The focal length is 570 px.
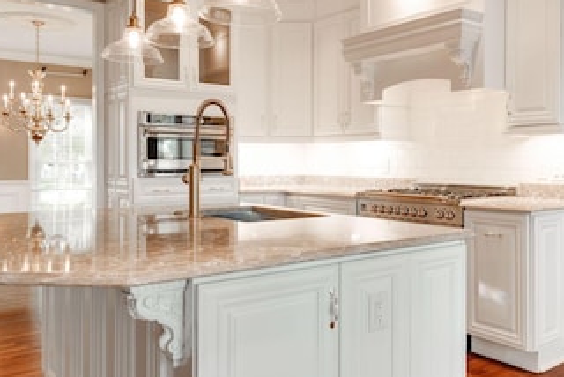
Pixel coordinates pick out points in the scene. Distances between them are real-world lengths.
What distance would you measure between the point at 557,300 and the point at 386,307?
1799mm

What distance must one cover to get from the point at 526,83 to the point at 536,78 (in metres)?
0.08

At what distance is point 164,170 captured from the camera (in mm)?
4670

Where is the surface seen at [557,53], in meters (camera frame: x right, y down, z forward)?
(1.69, -0.83, 3.25)

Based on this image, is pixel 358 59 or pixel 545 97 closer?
pixel 545 97

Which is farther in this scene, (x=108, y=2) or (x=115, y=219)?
(x=108, y=2)

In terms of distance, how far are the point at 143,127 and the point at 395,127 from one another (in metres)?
2.03

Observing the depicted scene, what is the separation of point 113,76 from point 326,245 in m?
3.50

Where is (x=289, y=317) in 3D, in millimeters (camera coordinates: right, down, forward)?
(33, 390, 1762)

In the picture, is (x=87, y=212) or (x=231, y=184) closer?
(x=87, y=212)

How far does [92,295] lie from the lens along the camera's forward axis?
7.63 ft

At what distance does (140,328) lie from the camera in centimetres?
189

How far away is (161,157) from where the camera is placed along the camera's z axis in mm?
4645

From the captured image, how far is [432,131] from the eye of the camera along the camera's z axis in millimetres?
4652

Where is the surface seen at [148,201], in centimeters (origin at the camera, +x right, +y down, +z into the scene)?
(-99, 9, 462)

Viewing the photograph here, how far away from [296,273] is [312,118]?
3.84 metres

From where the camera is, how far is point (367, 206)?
422 cm

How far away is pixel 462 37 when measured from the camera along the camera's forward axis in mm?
3408

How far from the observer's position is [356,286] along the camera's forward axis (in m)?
1.90

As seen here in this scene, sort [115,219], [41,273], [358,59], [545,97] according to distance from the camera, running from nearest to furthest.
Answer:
[41,273] < [115,219] < [545,97] < [358,59]

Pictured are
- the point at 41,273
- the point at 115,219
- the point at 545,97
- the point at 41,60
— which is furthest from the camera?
the point at 41,60

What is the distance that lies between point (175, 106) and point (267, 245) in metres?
3.13

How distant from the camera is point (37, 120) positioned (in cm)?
712
